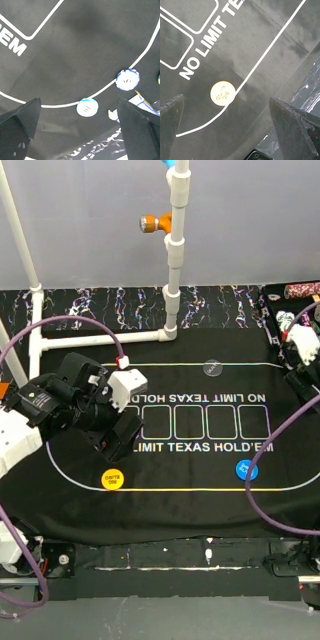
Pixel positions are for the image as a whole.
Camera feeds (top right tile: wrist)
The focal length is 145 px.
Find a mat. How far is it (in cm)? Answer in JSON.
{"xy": [276, 26], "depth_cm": 28.0}
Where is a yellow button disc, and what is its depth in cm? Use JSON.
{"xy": [222, 93], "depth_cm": 29.4}
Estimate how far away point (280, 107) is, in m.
0.12
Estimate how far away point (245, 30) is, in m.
0.27
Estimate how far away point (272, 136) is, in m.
0.34
